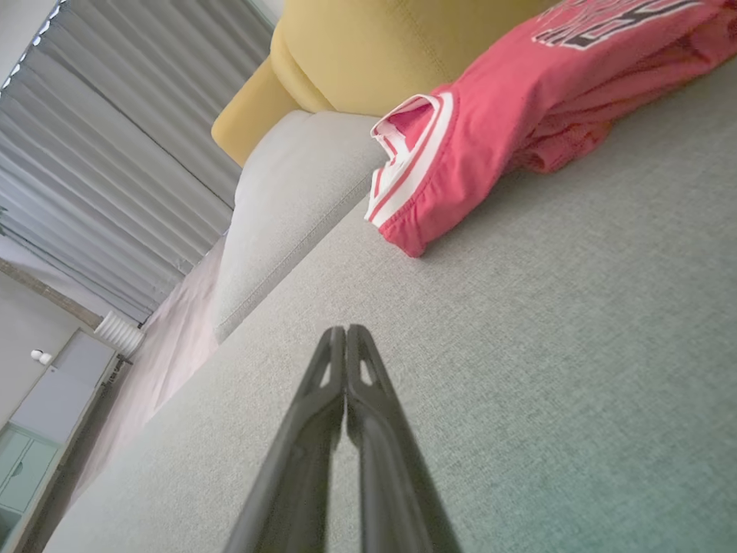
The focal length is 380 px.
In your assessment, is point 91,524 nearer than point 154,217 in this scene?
Yes

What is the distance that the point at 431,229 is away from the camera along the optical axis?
0.818 feet

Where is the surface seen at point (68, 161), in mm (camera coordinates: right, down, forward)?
(-2593, -998, 3113)

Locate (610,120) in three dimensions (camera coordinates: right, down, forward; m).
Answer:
(0.137, -0.088, 0.227)

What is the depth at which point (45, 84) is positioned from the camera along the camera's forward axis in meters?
2.892

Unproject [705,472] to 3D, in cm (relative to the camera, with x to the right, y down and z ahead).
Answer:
(10.5, 6.1, 11.6)

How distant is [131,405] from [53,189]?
229.1 centimetres

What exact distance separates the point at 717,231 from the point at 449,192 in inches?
4.99

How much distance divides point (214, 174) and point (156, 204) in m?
0.612

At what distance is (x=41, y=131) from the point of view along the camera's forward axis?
9.781ft

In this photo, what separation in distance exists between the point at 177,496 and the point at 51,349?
10.812 ft

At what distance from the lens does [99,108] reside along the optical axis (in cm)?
307.5

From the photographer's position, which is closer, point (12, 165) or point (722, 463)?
point (722, 463)

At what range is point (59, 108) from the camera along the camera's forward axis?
117.19 inches

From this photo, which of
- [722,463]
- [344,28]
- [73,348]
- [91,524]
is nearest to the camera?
[722,463]

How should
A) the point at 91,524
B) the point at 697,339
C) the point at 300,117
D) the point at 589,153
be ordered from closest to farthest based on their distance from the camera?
the point at 697,339, the point at 589,153, the point at 91,524, the point at 300,117

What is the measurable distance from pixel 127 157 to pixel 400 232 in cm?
384.1

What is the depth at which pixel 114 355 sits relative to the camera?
2.812 metres

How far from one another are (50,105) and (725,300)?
13.657 feet

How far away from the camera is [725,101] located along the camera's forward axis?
0.642 ft

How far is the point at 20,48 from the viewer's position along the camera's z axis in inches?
107.10

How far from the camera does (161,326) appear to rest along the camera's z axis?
294.3 centimetres

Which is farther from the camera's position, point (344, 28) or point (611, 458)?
point (344, 28)
